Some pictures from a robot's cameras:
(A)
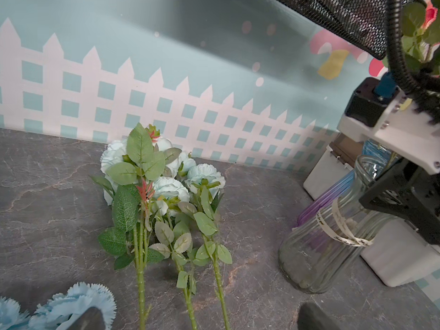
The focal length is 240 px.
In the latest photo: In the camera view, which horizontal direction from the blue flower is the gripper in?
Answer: right
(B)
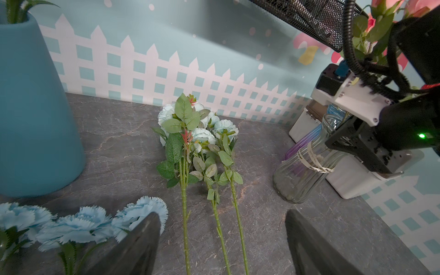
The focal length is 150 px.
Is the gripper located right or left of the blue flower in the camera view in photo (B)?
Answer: right
